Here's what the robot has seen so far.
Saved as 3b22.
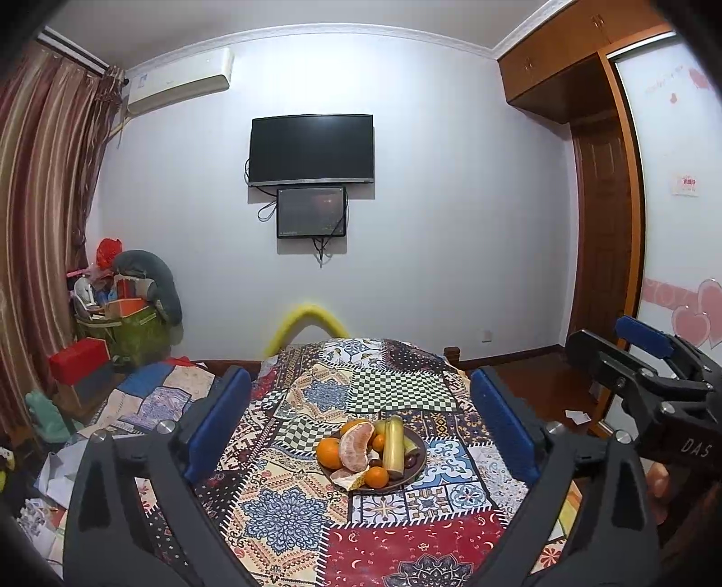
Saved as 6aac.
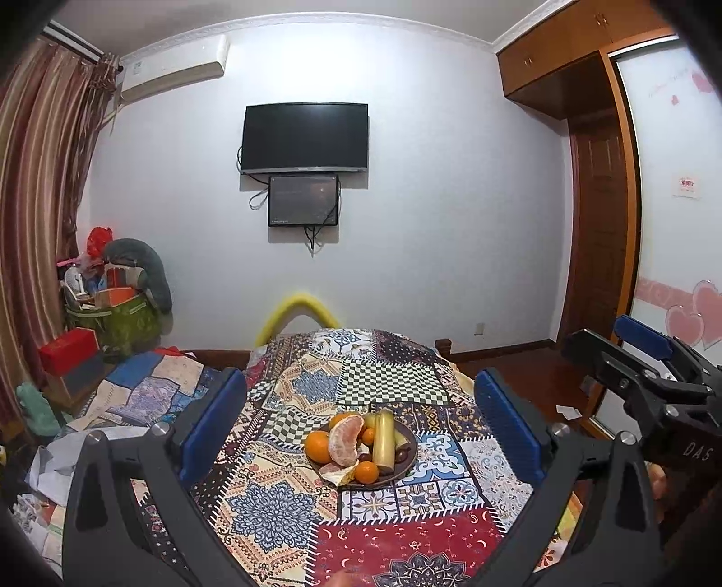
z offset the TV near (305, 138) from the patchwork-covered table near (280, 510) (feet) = 3.6
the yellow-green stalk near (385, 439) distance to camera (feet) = 1.3
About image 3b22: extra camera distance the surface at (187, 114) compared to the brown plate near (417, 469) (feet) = 3.0
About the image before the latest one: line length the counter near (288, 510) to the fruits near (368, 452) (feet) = 0.6
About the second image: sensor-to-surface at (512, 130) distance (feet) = 5.2
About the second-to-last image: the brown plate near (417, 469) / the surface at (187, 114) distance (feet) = 7.1
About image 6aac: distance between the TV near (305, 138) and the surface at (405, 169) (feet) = 2.1
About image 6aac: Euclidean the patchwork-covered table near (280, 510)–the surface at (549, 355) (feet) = 7.9
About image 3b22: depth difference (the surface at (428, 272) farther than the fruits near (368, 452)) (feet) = 4.2
